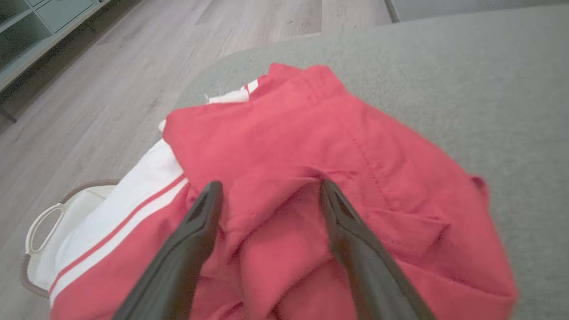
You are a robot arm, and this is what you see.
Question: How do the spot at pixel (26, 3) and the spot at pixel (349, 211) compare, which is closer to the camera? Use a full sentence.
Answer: Comparing the spot at pixel (26, 3) and the spot at pixel (349, 211), the smaller distance from the camera belongs to the spot at pixel (349, 211).

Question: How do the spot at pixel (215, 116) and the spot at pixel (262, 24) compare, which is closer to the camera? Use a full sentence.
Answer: Comparing the spot at pixel (215, 116) and the spot at pixel (262, 24), the smaller distance from the camera belongs to the spot at pixel (215, 116).

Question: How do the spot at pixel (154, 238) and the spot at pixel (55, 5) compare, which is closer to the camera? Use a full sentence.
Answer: Comparing the spot at pixel (154, 238) and the spot at pixel (55, 5), the smaller distance from the camera belongs to the spot at pixel (154, 238).

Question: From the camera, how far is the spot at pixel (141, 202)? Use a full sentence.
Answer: The distance between the lens and the spot at pixel (141, 202) is 12.4 centimeters.

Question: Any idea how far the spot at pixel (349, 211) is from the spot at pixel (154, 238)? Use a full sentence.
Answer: Measured point to point, the spot at pixel (349, 211) and the spot at pixel (154, 238) are 8.8 centimeters apart.

